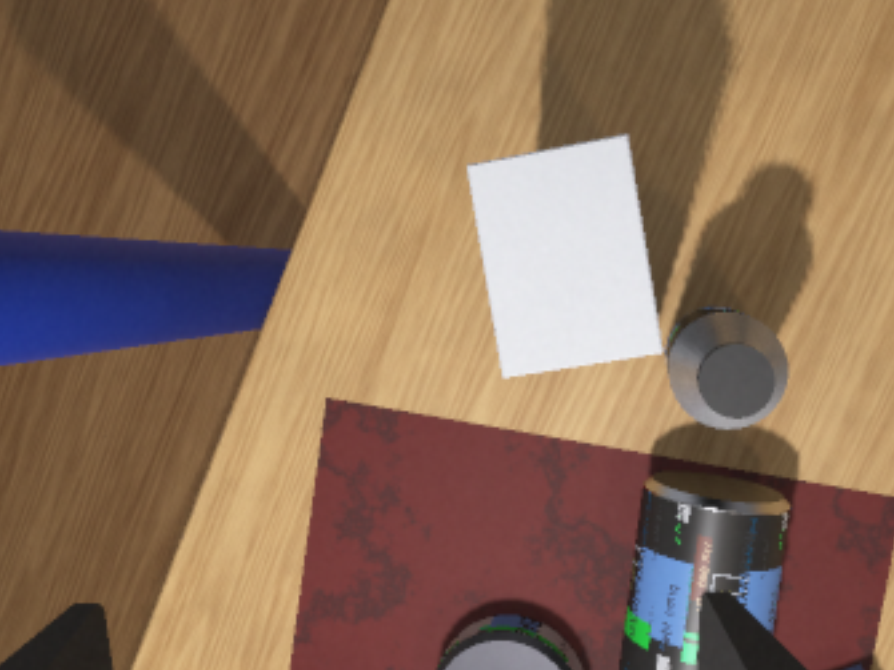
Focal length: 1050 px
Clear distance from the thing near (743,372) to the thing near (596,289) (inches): 0.3
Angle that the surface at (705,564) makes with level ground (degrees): 5
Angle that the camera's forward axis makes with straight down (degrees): 11
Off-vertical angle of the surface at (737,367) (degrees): 90
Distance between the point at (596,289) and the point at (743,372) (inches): 3.6
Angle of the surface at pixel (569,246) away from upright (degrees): 90
